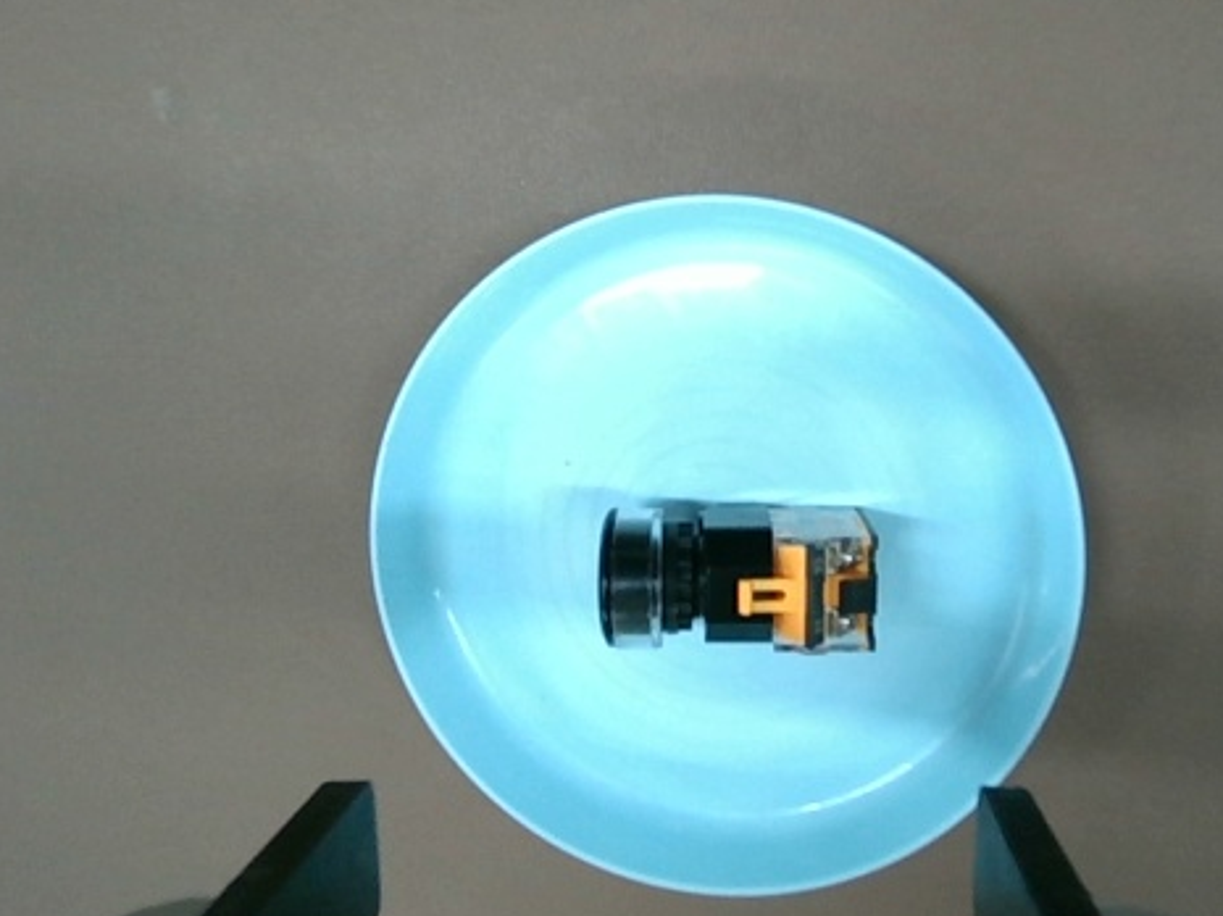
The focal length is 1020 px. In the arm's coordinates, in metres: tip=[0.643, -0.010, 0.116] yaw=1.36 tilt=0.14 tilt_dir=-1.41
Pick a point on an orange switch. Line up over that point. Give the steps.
Orange switch: at (737, 577)
Spot straight below the gripper: (744, 659)
Error right in the picture ≈ 0.000 m
Error up in the picture ≈ 0.023 m
Picture right, in the arm's axes = (cos(yaw), sin(yaw)) = (cos(1.36), sin(1.36)) = (0.209, 0.978)
Picture up, in the arm's axes = (-sin(yaw), cos(yaw)) = (-0.978, 0.209)
Move = error right × picture right + error up × picture up = 0.000 × (0.209, 0.978) + 0.023 × (-0.978, 0.209) = (-0.022, 0.005) m
New position = tip + move = (0.643, -0.010) + (-0.022, 0.005) = (0.621, -0.005) m
Length of the move = √((-0.022)² + 0.005²) = 0.023 m
Lined up before the move (within 0.02 m)? 0.023 ≥ 0.02, so no
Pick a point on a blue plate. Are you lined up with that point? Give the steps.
Blue plate: at (522, 396)
Spot straight below the gripper: (744, 659)
Error right in the picture ≈ -0.062 m
Error up in the picture ≈ 0.064 m
Picture right, in the arm's axes = (cos(yaw), sin(yaw)) = (cos(1.36), sin(1.36)) = (0.209, 0.978)
Picture up, in the arm's axes = (-sin(yaw), cos(yaw)) = (-0.978, 0.209)
Move = error right × picture right + error up × picture up = -0.062 × (0.209, 0.978) + 0.064 × (-0.978, 0.209) = (-0.076, -0.047) m
New position = tip + move = (0.643, -0.010) + (-0.076, -0.047) = (0.567, -0.057) m
Length of the move = √((-0.076)² + (-0.047)²) = 0.089 m
Lined up (within 0.02 m)? 0.089 ≥ 0.02, so no
